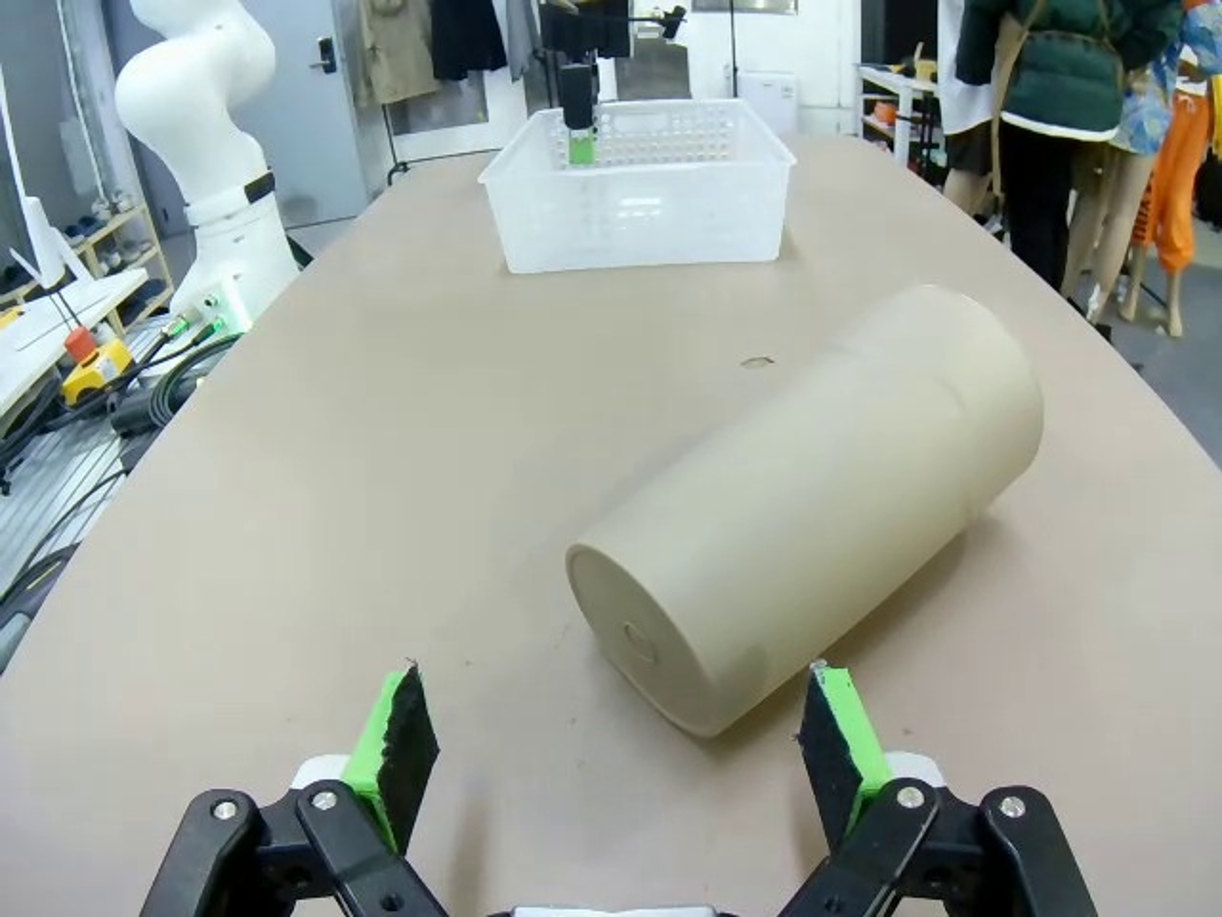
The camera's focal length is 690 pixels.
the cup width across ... 6.6 cm
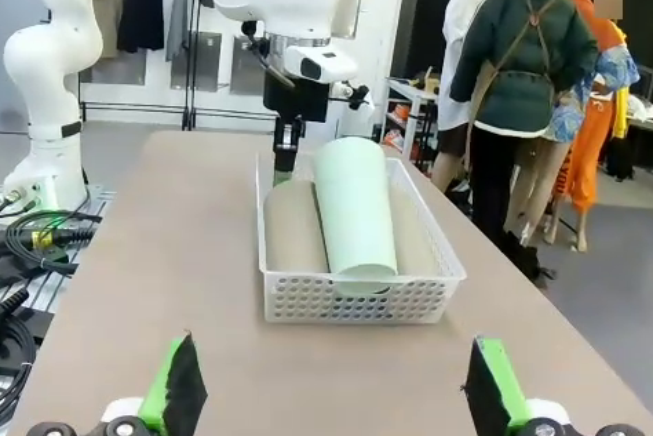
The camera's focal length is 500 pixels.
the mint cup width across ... 7.5 cm
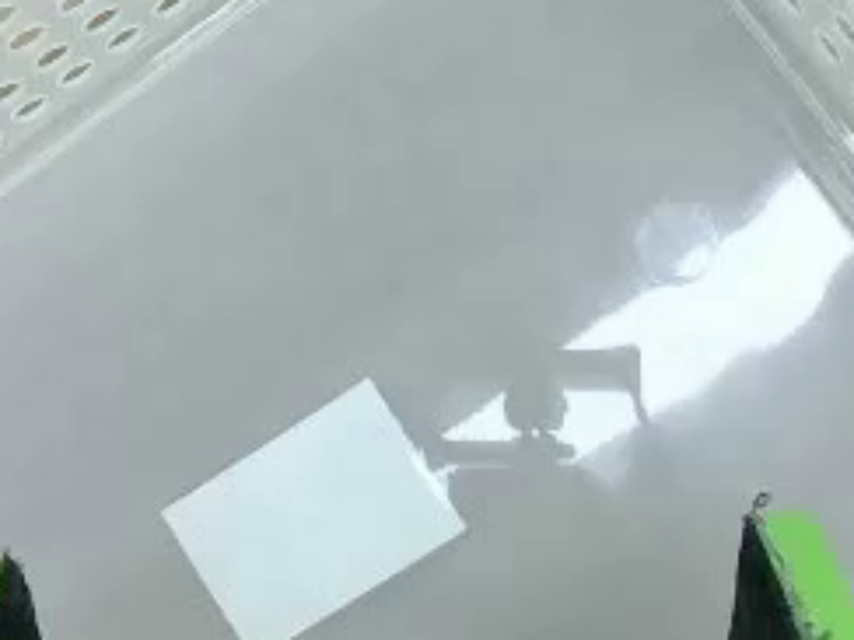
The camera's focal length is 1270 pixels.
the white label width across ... 3.5 cm
